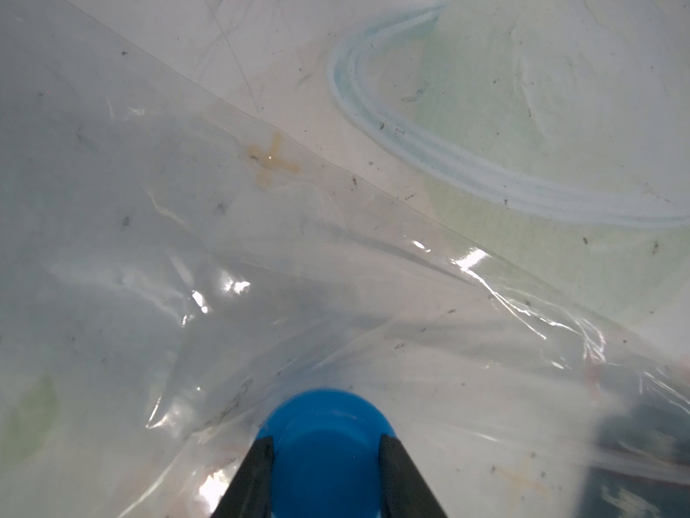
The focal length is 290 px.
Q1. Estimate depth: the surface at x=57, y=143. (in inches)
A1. 4.3 in.

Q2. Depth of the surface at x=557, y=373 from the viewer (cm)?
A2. 15.3 cm.

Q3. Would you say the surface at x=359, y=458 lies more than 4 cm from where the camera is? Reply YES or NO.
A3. YES.

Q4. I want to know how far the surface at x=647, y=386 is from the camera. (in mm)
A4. 165 mm.

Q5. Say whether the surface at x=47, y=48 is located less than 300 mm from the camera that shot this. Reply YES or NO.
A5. YES.

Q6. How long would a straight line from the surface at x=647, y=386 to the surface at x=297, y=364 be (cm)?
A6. 19.0 cm.

